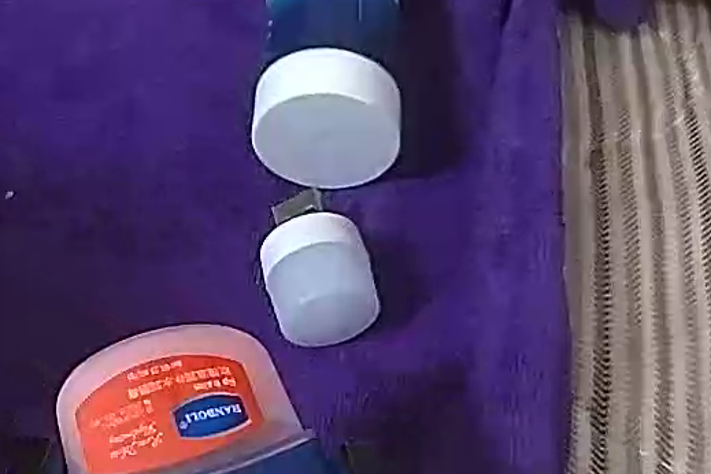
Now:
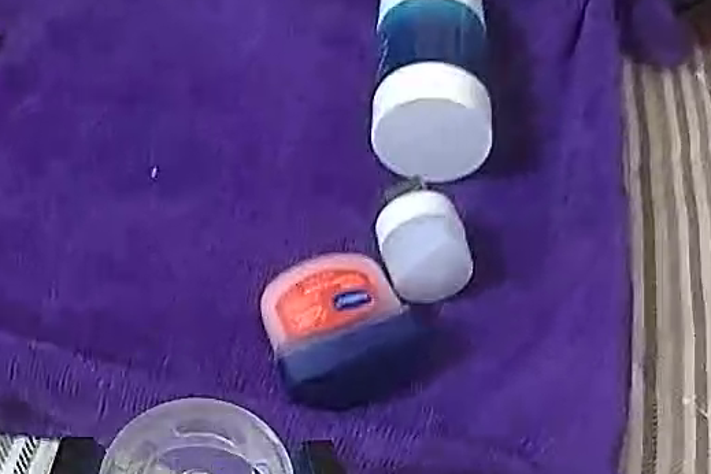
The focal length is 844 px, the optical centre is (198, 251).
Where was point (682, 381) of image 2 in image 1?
[640, 425]
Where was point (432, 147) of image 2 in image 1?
[328, 150]
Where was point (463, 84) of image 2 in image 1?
[362, 73]
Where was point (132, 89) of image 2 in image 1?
out of view
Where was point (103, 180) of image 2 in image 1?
out of view
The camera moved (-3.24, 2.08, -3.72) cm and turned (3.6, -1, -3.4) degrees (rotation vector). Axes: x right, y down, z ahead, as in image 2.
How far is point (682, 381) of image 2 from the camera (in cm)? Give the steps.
In image 1: (640, 425)
Lens distortion: too large to triangulate
Depth ≈ 20.4 cm
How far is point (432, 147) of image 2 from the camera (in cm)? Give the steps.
In image 1: (328, 150)
Lens distortion: too large to triangulate
Depth ≈ 23.9 cm
